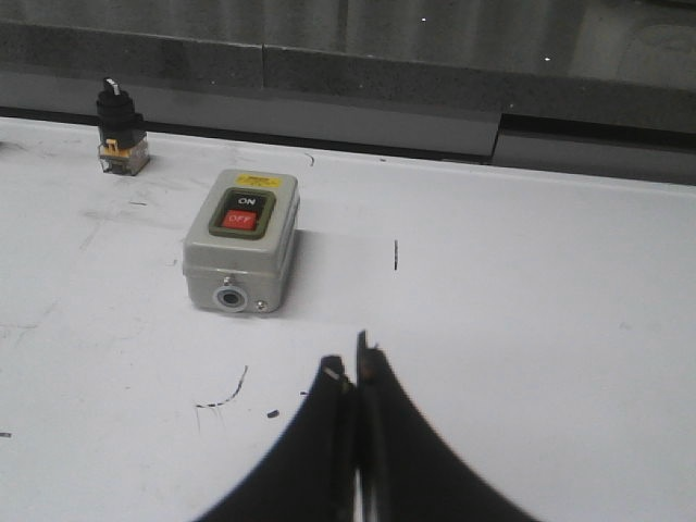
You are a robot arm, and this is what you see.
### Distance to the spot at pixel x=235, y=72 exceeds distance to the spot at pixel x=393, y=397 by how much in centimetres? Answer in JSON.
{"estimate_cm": 39.0}

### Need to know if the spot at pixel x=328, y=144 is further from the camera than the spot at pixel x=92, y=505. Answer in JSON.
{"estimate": true}

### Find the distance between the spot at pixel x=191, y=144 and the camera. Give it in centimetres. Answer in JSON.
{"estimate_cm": 51.3}

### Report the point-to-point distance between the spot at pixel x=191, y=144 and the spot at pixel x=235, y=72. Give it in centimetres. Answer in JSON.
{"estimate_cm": 8.2}

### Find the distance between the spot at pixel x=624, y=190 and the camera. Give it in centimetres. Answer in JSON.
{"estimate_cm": 50.3}

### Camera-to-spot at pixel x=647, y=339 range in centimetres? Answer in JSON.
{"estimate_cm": 34.2}

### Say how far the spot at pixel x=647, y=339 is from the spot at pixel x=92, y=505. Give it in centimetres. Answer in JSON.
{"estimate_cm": 32.4}

